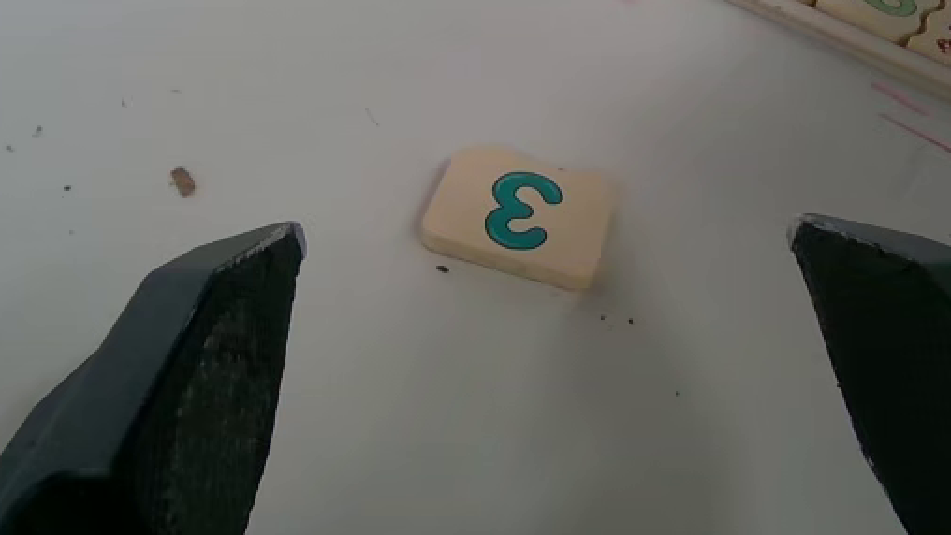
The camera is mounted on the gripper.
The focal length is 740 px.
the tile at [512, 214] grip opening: 35 mm.
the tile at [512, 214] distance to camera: 148 mm.
